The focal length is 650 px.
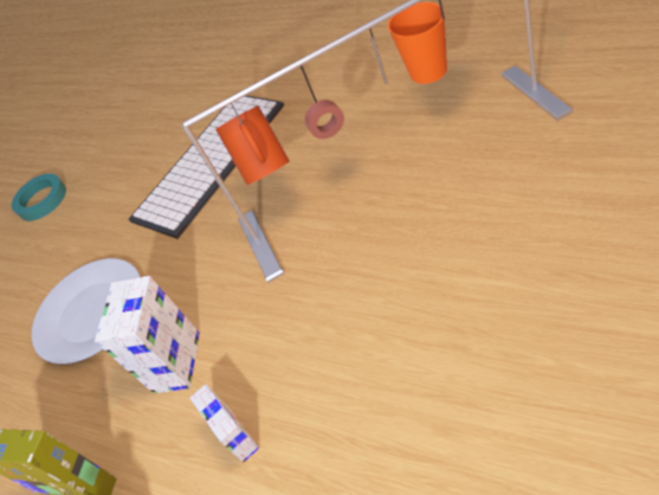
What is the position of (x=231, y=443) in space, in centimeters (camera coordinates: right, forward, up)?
(-12.3, 82.5, -24.3)

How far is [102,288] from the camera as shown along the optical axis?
3.741 feet

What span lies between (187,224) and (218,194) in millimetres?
82

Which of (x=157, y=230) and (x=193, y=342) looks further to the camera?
(x=157, y=230)

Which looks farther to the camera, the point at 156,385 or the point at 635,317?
the point at 156,385

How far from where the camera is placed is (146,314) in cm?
87.6

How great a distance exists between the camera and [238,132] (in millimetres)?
941

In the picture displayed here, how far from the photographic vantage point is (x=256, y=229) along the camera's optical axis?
3.613ft

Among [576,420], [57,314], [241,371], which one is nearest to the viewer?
[576,420]

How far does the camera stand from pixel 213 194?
120.7 centimetres

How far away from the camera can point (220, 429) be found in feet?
2.68

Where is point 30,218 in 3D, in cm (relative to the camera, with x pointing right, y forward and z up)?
(-61.1, 132.5, 6.0)

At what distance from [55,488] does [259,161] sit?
50.4cm

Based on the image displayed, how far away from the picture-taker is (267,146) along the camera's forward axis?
3.127ft

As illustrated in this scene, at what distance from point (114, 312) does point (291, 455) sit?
301 millimetres

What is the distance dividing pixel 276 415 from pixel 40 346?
1.491ft

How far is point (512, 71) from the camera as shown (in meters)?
1.14

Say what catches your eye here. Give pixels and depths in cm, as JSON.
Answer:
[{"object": "plate", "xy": [77, 312], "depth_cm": 112.3}, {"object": "keyboard", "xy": [193, 177], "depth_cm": 123.1}, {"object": "box", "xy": [45, 467], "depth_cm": 78.6}]
